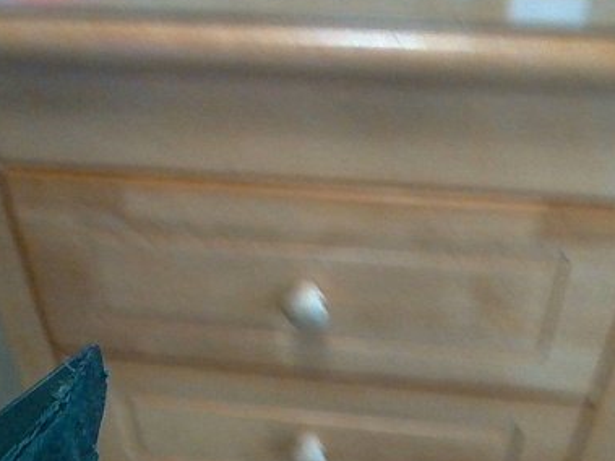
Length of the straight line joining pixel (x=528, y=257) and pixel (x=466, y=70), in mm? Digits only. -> 126
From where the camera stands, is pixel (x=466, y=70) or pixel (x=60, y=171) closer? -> pixel (x=466, y=70)
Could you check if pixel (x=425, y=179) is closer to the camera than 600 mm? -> yep
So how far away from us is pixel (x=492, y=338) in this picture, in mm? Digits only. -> 409
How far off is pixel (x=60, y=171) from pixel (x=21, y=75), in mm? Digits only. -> 62
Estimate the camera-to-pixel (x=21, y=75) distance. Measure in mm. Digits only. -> 344
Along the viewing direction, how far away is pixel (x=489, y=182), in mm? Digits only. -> 346
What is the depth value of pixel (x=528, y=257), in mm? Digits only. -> 371
